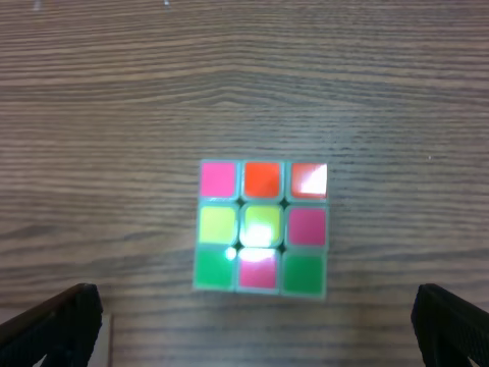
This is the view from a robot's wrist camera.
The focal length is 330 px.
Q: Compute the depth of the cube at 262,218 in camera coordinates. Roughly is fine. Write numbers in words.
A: fourteen centimetres
